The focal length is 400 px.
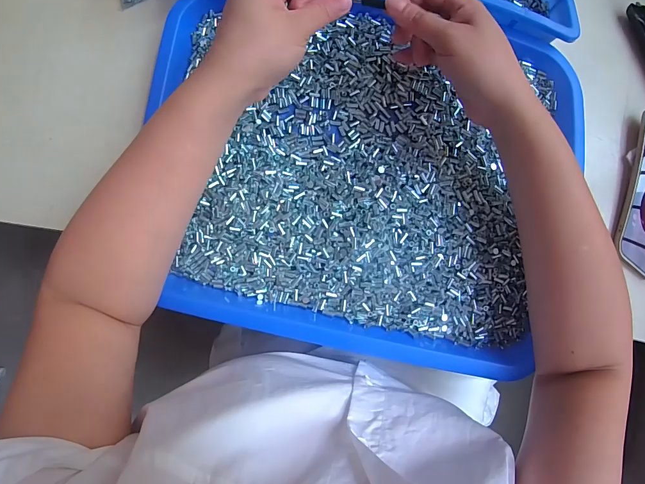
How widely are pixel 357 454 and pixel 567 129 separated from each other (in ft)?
1.048

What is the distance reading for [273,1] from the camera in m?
0.221

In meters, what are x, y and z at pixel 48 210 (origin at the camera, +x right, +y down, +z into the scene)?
(-0.284, -0.041, 0.344)

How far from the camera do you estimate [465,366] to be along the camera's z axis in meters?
0.311

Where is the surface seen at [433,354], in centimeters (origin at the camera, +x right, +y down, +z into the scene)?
(9.6, 8.9, 31.4)

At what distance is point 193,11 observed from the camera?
0.301 m

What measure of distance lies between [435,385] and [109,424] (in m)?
0.338

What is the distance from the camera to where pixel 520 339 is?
32.0cm

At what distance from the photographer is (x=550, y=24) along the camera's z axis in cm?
29.5

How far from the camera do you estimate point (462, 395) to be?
42.7cm

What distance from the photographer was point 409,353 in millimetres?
313

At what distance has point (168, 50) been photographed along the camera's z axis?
0.301 metres

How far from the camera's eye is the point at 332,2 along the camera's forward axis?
0.238 meters

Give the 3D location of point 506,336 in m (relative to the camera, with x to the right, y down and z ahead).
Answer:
(0.169, 0.077, 0.321)

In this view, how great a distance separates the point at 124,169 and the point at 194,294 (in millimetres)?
130
